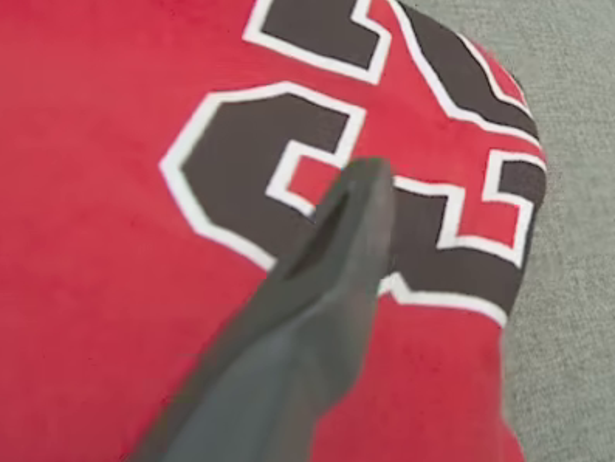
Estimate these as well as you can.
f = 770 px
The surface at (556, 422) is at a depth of 17 cm.
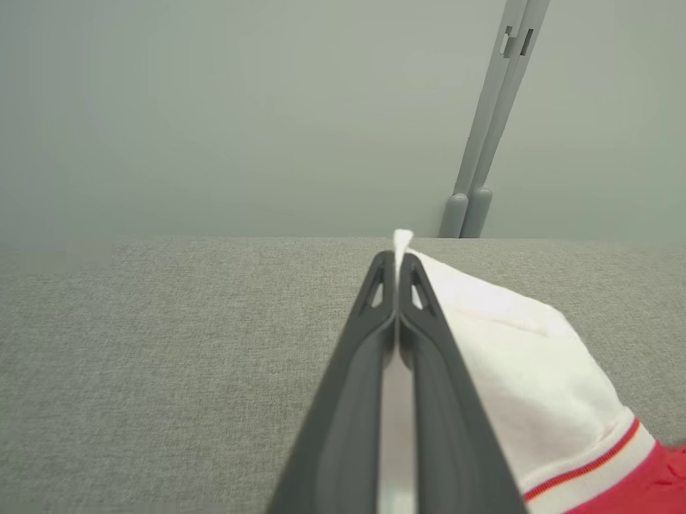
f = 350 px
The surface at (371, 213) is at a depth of 58 cm.
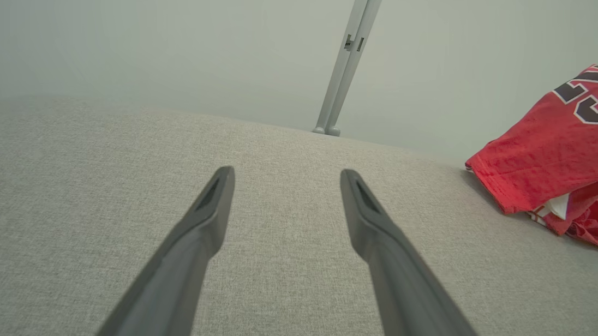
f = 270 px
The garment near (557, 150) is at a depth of 35 cm.
